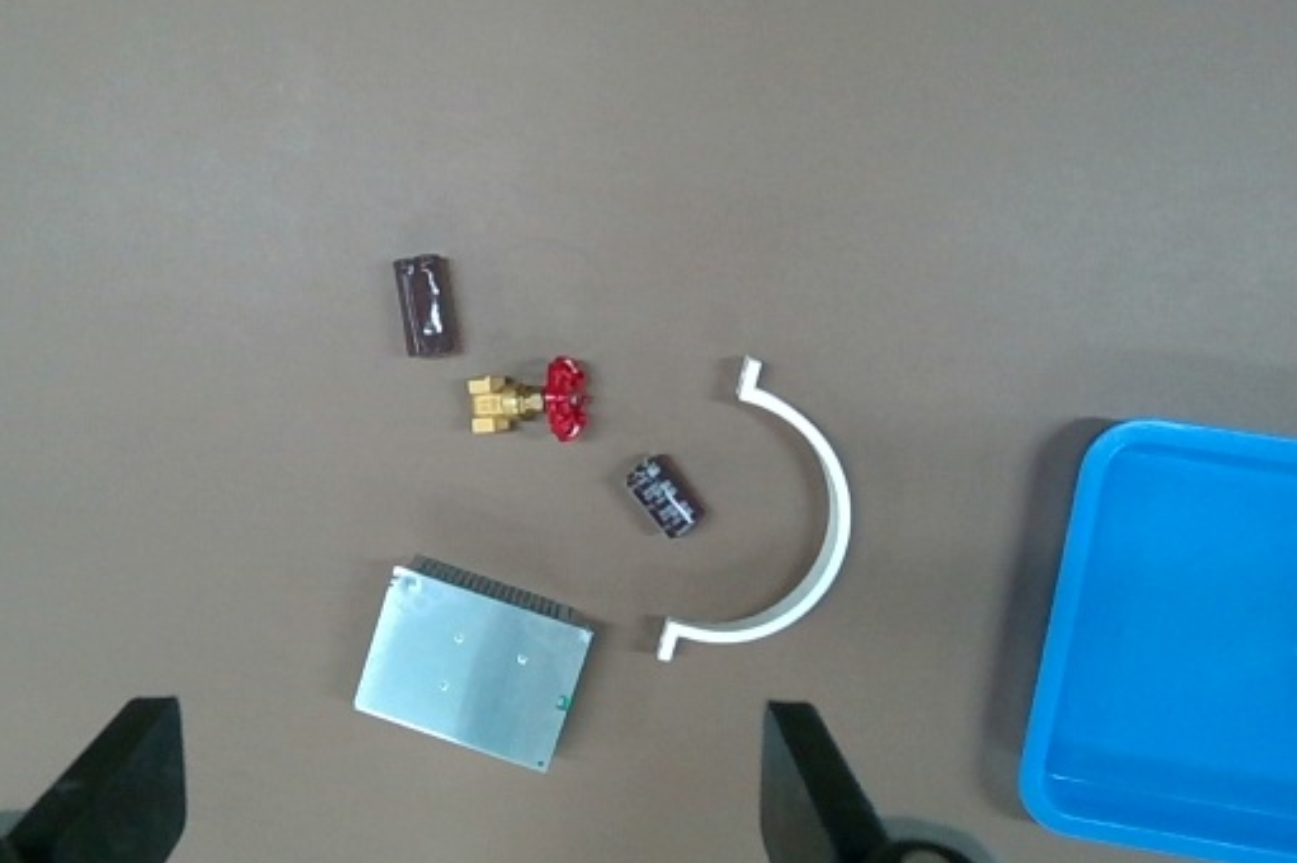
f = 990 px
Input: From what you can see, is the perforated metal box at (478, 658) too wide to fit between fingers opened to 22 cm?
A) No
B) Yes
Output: A) No
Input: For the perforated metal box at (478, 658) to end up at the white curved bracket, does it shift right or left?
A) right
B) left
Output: A) right
